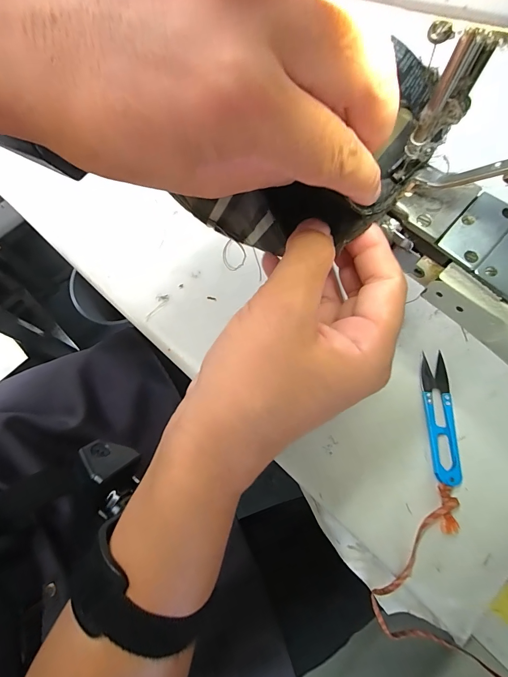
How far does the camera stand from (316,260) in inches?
5.71

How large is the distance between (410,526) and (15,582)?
33.6cm

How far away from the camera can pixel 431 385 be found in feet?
0.895

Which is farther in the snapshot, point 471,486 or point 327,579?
point 327,579

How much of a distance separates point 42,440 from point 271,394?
334 millimetres

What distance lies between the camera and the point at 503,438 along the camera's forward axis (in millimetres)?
258

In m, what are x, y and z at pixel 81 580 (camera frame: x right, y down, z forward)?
(-0.082, 0.114, 0.156)

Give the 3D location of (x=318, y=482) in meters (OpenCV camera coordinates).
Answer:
(0.050, 0.112, 0.258)

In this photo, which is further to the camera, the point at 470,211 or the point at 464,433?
the point at 464,433

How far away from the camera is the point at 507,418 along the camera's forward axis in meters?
0.263

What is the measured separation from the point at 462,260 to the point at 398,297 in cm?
3.7

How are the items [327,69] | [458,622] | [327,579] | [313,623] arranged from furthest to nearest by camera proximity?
1. [327,579]
2. [313,623]
3. [458,622]
4. [327,69]

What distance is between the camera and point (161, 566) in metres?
0.145

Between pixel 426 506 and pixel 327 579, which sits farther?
pixel 327 579

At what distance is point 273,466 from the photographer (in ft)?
3.306

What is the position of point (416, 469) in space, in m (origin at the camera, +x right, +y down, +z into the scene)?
(0.125, 0.101, 0.254)

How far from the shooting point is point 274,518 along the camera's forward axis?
0.496 metres

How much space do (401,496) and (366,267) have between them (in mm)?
184

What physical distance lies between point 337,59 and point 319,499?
0.846 feet

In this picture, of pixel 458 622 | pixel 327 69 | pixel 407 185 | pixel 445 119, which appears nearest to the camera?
pixel 327 69

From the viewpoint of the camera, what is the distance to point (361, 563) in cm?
28.3

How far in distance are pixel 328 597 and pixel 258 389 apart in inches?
14.53

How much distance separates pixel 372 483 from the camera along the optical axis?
0.257 metres
